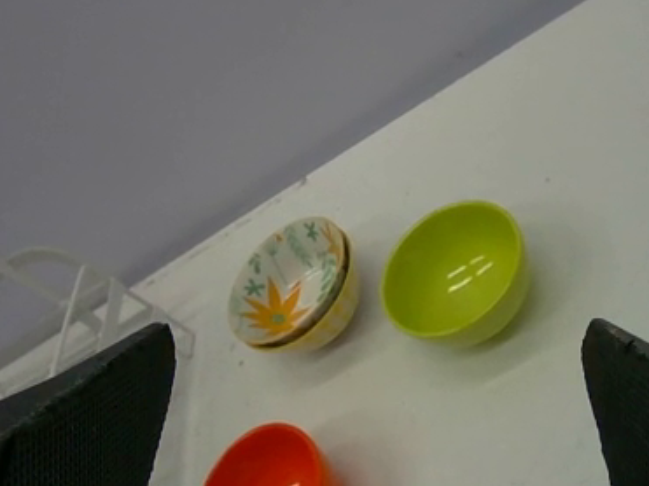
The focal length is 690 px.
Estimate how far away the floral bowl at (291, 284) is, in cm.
56.0
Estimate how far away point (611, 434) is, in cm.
13.4
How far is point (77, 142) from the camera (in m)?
0.72
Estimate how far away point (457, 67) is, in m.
0.72
